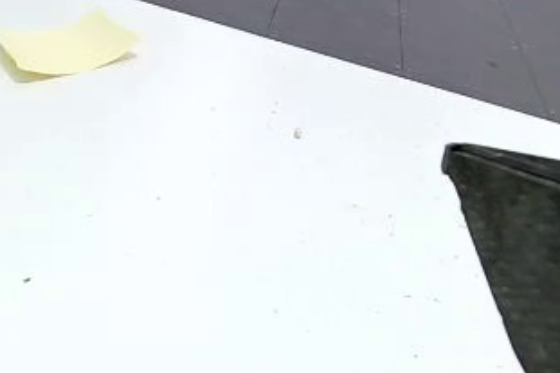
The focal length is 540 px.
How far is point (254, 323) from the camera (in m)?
0.23
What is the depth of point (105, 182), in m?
0.28
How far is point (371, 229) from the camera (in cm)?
28.7
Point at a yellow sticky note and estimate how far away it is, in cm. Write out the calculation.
Position in the image: (65, 45)
Opposite edges: (12, 58), (131, 33)
Span in the image = √((131 - 12)² + (58 - 33)²) = 122 px
Actual span ≈ 8.5 cm
Distance from the camera = focal length × actual span / span in the image = 540 × 8.5 / 122 = 37.6 cm
